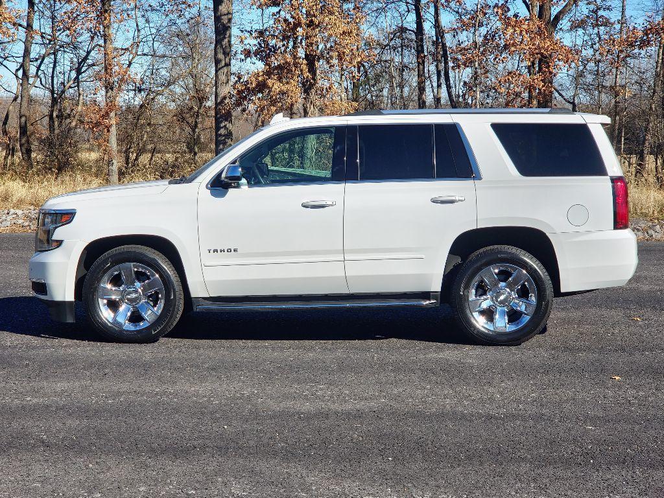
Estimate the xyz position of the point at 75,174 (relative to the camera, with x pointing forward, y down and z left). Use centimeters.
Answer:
(2616, -256, 885)

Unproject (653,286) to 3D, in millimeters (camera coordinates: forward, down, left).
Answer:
(9852, 485, -4176)

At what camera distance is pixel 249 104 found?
69.6 feet

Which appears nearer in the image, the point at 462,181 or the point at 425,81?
the point at 462,181

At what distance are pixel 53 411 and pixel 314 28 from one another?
662 inches

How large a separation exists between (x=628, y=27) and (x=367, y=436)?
2255 centimetres

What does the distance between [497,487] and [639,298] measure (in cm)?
605

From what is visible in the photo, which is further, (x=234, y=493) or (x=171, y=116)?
(x=171, y=116)

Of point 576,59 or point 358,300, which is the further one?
point 576,59

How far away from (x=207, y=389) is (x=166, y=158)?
89.4 ft

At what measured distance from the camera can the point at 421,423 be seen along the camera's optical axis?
15.4 feet

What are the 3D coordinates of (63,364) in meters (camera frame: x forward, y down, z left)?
(6.23, 0.95, 2.21)

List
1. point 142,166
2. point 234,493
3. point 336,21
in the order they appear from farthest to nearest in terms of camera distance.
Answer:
point 142,166 > point 336,21 > point 234,493

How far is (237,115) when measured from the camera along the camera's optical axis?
2541cm

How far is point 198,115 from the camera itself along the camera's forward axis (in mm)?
31656

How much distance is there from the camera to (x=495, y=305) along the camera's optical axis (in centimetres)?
681

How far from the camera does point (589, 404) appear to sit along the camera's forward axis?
5.10 meters

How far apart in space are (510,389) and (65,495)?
3159 millimetres

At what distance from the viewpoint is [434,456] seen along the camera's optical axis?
415 cm

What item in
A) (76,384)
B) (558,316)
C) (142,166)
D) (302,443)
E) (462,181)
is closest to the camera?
(302,443)

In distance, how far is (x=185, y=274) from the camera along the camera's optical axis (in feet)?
22.3

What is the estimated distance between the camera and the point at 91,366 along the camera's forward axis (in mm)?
6125

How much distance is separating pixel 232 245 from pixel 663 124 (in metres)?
23.4
